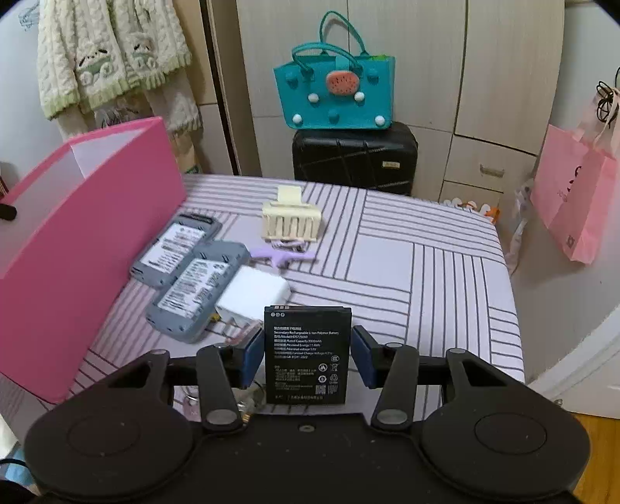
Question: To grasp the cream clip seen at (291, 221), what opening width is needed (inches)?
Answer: It's about 2.1 in across.

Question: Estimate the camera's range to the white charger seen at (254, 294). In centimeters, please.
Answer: Approximately 21.5 cm.

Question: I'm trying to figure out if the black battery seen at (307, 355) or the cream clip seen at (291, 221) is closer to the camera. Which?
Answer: It's the black battery.

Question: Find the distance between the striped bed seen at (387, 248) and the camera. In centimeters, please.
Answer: Its depth is about 26.8 cm.

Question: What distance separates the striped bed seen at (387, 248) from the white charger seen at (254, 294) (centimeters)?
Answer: approx 13.4 cm

